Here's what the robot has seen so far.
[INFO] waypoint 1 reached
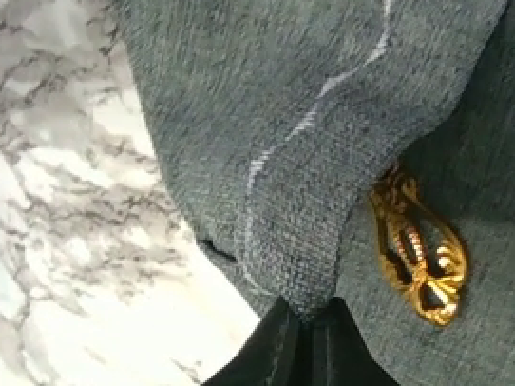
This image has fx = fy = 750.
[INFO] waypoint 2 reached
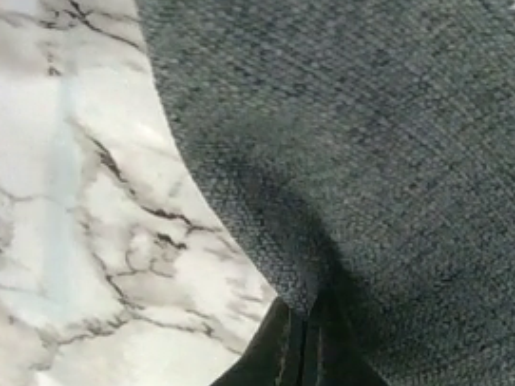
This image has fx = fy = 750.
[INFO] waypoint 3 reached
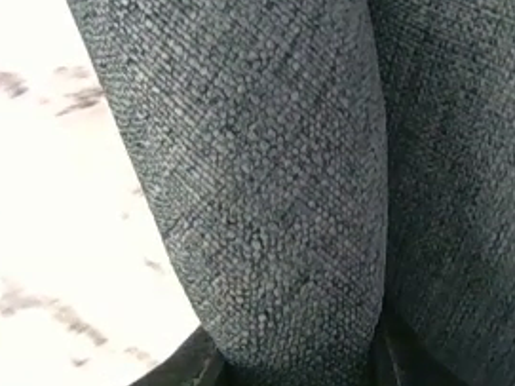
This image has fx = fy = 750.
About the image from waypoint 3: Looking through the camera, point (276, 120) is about 4 inches away.
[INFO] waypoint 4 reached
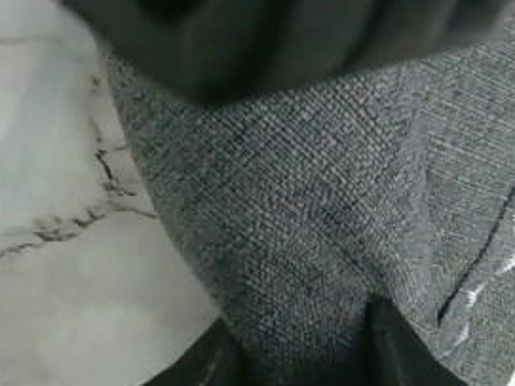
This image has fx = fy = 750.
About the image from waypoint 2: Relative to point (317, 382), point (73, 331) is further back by 4 inches.
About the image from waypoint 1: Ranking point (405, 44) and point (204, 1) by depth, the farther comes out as point (204, 1).
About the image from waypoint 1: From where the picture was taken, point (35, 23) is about 10 inches away.
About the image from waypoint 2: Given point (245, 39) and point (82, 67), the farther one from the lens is point (82, 67).
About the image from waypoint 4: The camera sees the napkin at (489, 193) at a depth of 6 inches.
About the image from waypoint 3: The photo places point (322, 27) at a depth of 4 inches.
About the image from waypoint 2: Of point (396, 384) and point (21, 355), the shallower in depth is point (396, 384).
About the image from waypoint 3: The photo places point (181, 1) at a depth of 4 inches.
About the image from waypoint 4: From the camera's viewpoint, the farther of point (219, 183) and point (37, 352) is point (37, 352).
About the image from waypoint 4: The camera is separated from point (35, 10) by 5 inches.
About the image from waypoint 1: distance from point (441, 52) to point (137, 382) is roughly 8 inches
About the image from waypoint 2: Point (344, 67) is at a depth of 5 inches.
